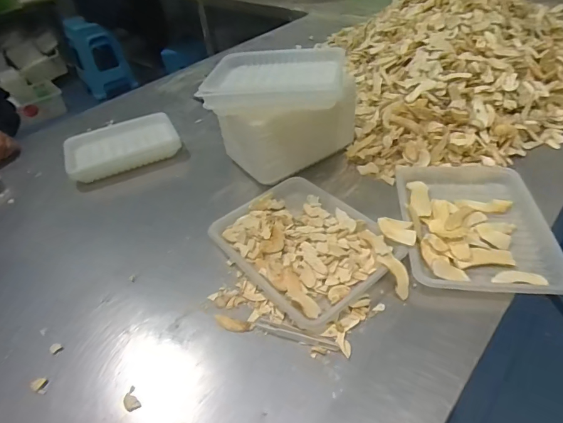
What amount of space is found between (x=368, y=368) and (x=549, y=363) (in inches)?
49.33

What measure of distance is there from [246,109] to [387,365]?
42.4cm

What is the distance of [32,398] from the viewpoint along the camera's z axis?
1.510ft

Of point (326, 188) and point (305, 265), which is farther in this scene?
point (326, 188)

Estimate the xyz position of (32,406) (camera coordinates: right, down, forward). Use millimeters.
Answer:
(-304, 238, 456)

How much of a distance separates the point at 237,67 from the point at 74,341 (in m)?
0.52

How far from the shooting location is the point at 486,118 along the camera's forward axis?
71.1 centimetres

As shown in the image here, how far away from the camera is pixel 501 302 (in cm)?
50.4

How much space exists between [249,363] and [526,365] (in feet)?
4.33

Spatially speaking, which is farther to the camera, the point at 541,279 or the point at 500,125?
the point at 500,125

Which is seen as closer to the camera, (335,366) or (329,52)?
(335,366)

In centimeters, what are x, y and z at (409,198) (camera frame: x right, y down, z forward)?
(22.1, -2.2, 64.5)

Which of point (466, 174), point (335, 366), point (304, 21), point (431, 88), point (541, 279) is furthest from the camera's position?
point (304, 21)

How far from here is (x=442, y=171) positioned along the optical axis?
26.10 inches

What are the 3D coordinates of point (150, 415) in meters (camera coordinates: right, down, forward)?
(-0.153, 0.237, 0.434)

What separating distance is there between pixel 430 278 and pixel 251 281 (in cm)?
25.5

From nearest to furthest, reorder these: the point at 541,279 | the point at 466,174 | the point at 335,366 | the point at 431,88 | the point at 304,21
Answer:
the point at 335,366 < the point at 541,279 < the point at 466,174 < the point at 431,88 < the point at 304,21

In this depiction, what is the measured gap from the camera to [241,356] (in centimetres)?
47.5

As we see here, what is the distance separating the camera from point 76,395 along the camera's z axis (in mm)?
465

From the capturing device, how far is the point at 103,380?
0.47 m

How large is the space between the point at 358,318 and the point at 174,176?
48.3cm

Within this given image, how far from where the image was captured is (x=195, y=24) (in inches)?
85.92

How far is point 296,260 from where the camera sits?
56.6 centimetres
